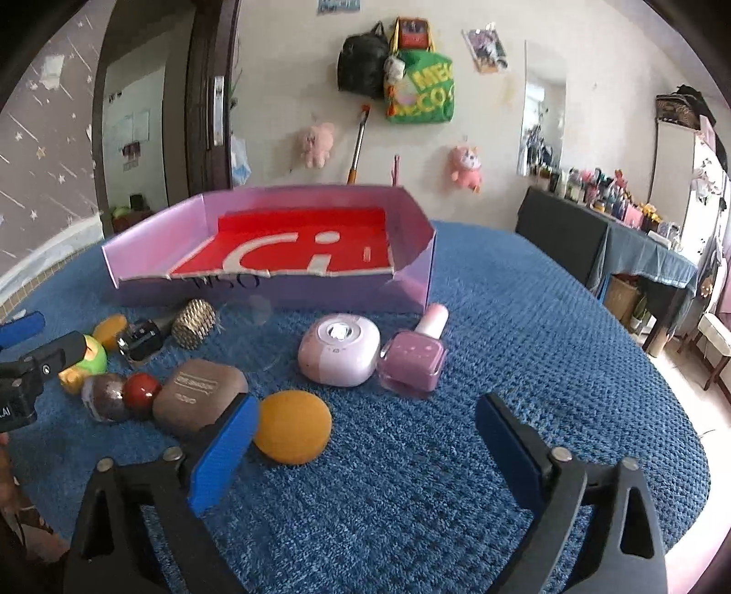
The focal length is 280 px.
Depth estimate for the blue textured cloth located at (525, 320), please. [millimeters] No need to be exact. 219 mm
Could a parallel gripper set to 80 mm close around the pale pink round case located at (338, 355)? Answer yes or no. Yes
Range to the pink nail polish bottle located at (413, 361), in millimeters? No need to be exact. 151 mm
